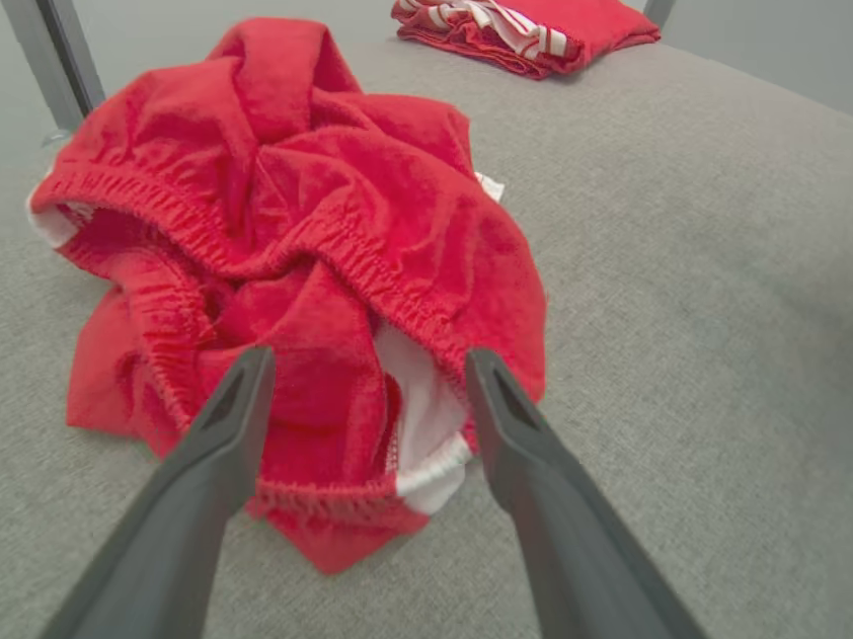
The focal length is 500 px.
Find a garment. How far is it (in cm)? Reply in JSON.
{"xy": [535, 26], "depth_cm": 35.8}
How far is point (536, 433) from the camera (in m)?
0.080
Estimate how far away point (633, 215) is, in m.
0.263
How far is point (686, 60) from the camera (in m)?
0.423
